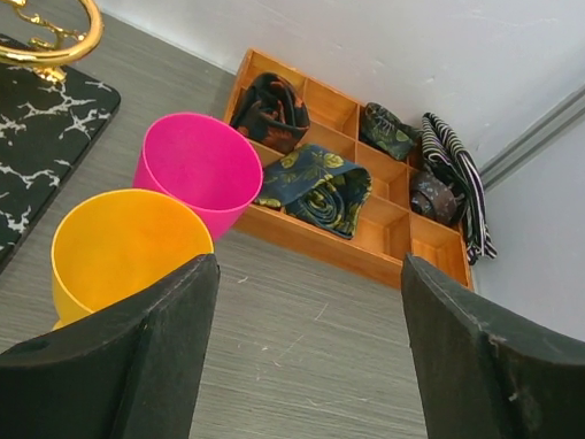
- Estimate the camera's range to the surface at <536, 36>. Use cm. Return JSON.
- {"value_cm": 56.8}
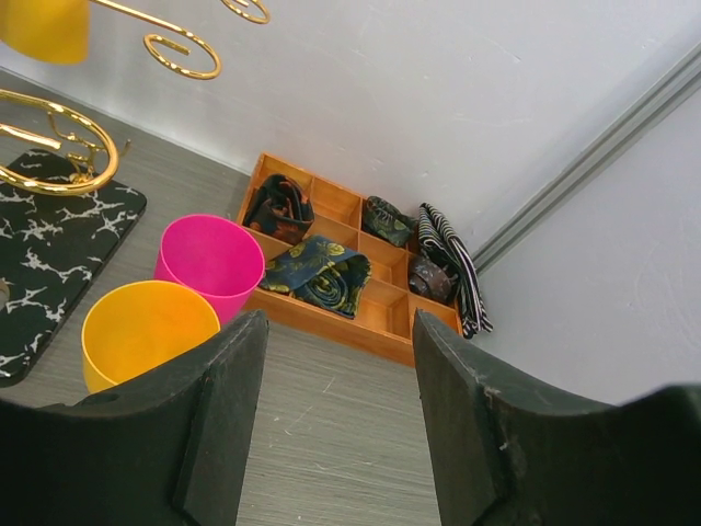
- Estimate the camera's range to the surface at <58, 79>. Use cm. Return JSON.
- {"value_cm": 60.3}
